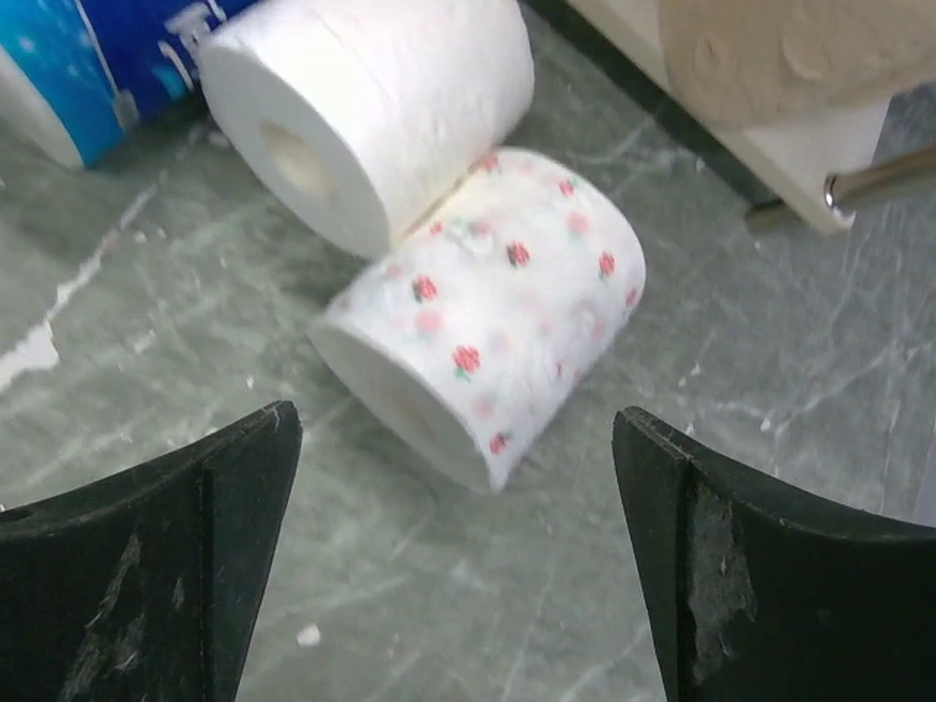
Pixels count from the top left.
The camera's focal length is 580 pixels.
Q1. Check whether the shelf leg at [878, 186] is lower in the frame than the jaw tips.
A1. No.

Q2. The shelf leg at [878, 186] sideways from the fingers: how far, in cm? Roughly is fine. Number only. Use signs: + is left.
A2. -24

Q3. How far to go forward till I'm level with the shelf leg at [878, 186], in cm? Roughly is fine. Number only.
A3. 21

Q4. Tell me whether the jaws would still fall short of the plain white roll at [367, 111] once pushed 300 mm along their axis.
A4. No.

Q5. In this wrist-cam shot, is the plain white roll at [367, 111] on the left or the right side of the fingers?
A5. left

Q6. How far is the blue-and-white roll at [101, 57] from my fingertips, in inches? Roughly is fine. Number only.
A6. 7

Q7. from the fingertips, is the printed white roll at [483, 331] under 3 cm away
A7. No.

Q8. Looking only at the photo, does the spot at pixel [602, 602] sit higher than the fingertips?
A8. No.

